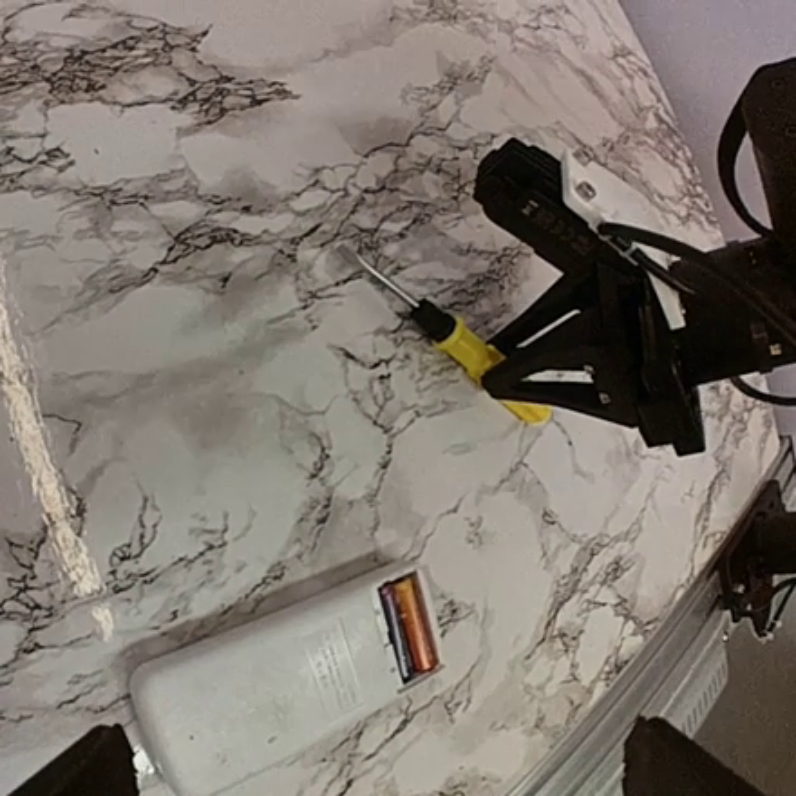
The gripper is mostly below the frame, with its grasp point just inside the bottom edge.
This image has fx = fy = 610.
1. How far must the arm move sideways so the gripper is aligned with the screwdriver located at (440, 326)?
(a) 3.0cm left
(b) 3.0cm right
b
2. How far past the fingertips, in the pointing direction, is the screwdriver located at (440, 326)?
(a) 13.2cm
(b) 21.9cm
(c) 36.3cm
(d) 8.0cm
b
